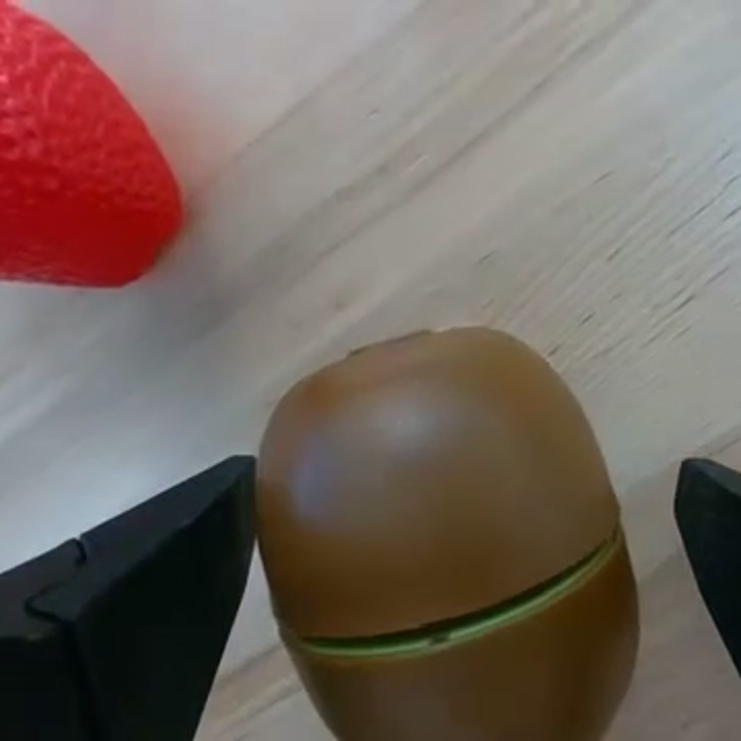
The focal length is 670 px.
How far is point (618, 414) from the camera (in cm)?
11.5
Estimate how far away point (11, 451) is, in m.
0.126
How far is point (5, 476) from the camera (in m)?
0.127
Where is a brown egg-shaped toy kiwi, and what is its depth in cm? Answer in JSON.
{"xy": [443, 523], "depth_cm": 8.4}
